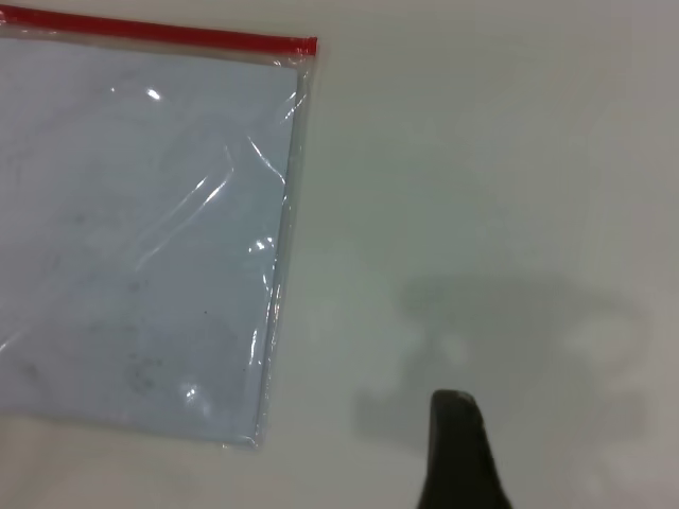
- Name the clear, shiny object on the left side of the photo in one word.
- Bag
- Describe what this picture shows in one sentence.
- A clear plastic bag with a red strip along its top and a pale sheet inside lies on a light surface, with a black gripper finger at the bottom edge and a soft shadow on the right.
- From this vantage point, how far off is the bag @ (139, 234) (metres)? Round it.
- 0.38 meters
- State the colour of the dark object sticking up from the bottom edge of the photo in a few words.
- Black
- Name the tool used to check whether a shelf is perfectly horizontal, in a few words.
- A spirit level
